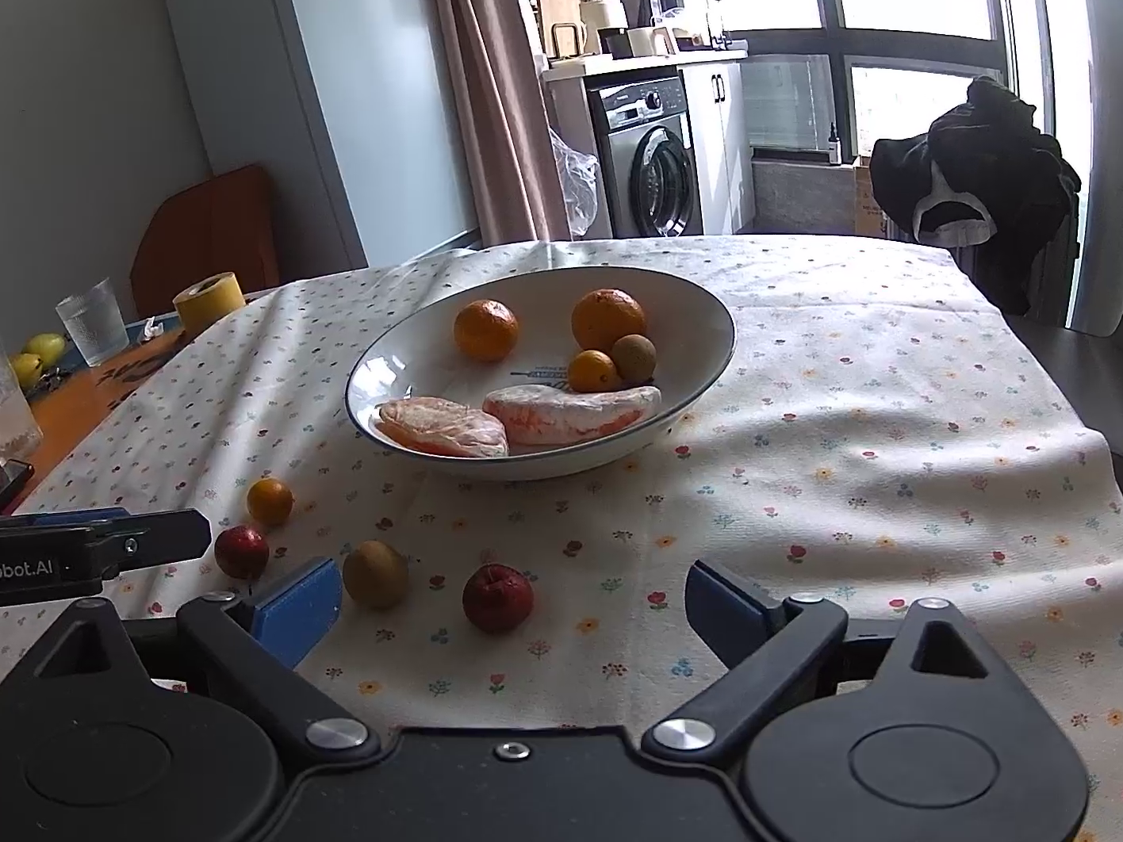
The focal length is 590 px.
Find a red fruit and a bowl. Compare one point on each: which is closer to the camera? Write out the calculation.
Red fruit: pixel (496, 594), depth ≈ 20.4 cm
Bowl: pixel (417, 358), depth ≈ 36.2 cm
Comparison: 20.4 < 36.2
Closer to the camera: red fruit
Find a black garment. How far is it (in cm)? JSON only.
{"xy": [977, 165], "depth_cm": 75.8}
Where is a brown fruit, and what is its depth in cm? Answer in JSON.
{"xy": [373, 572], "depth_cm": 21.9}
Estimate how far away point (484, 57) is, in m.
1.13
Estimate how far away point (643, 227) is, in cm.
183.0
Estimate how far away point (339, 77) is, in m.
0.96
